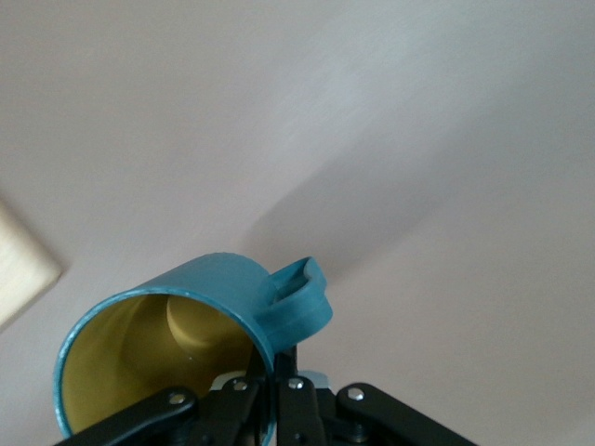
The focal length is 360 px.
pixel (x=93, y=416)-pixel (x=223, y=169) closer to camera ... Pixel (x=93, y=416).
pixel (x=149, y=186) camera depth ... 277 mm.
Euclidean distance pixel (x=223, y=169) to pixel (x=210, y=137) ... 27 mm.
pixel (x=210, y=137) depth ... 276 mm.
